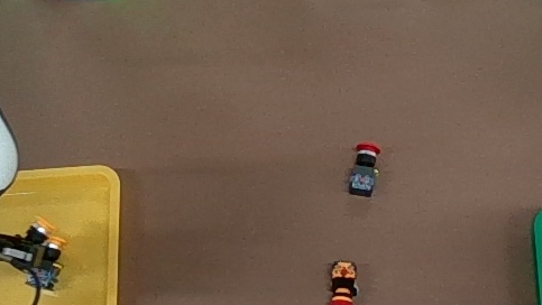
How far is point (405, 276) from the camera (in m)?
1.093
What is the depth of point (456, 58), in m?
1.213
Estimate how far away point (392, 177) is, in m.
1.145
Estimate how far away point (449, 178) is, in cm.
114.5
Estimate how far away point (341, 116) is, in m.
1.183
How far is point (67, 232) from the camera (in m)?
1.111
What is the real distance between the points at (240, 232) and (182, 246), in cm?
9.0
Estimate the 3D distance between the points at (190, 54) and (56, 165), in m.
0.282
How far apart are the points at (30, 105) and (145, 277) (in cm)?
35.8
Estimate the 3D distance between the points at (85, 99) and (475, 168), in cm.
63.9
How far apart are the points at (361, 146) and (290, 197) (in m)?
0.139
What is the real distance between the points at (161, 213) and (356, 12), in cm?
46.8
